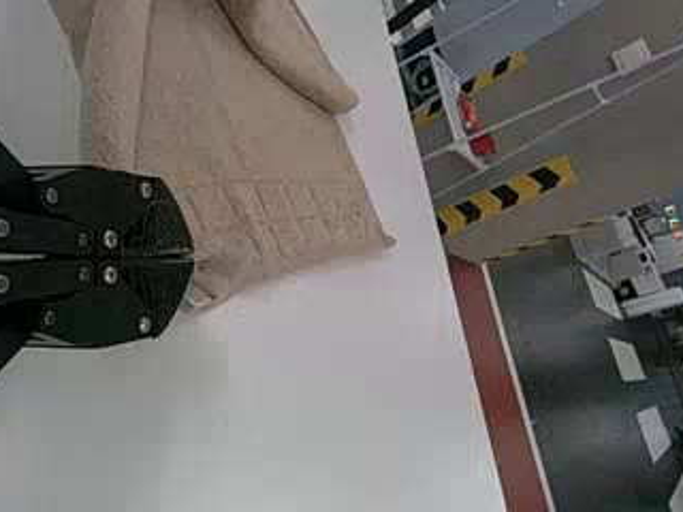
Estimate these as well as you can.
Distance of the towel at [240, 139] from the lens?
That's 13.0 inches.
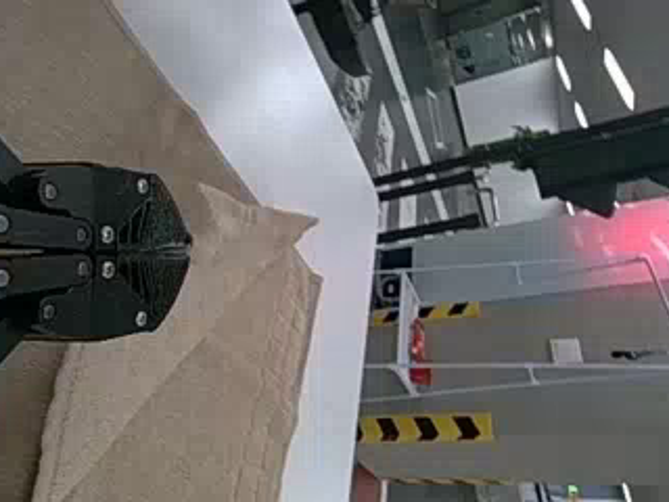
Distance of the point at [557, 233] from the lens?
That's 100.7 inches.
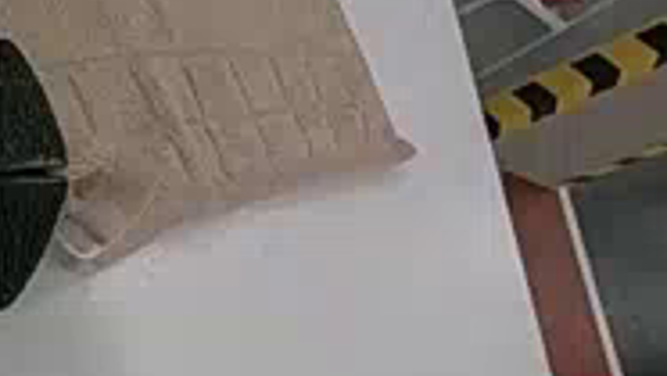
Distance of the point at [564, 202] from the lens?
That's 122.8 inches.
